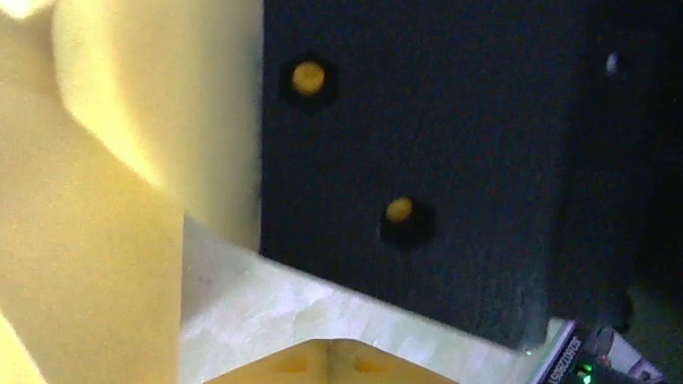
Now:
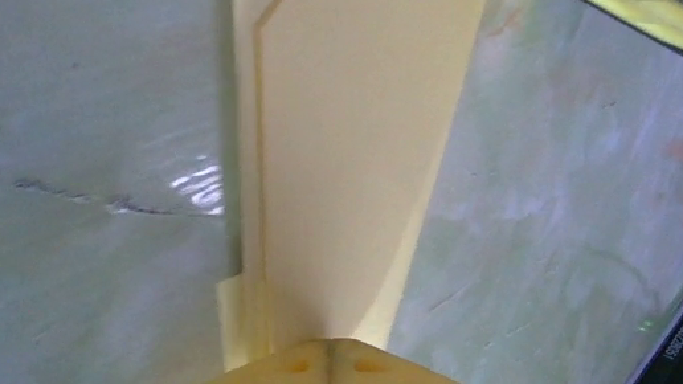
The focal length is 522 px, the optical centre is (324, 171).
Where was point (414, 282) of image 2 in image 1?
out of view
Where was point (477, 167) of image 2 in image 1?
[213, 273]
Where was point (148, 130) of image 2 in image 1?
out of view
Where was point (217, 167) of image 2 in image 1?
out of view
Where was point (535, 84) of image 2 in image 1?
hidden
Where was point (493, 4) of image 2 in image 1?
hidden
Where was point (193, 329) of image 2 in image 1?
out of view
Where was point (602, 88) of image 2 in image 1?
hidden
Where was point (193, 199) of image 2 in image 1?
out of view
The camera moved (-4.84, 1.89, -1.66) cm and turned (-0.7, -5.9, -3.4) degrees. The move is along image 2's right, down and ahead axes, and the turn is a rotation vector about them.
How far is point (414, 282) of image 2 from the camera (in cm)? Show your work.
Match in image 1: out of view, so can't triangulate
Depth ≈ 11.7 cm
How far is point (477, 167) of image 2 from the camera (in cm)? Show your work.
Match in image 1: (213, 273)
Lens distortion: small
Corrected for the turn = (213, 273) rotated by (0.7, 5.9, 3.4) degrees = (263, 260)
Parallax in x = 263 - 477 = -214 px
Pixels from centre = 263 - 324 = -61 px
Depth = (focal length · move right - pixels from centre · move ahead) / parallax = (522 · (-4.84) - (-61) · (-1.66)) / (-214) = (-2526.48 - 101.26) / (-214) = -2627.74 / (-214) = 12.3 cm
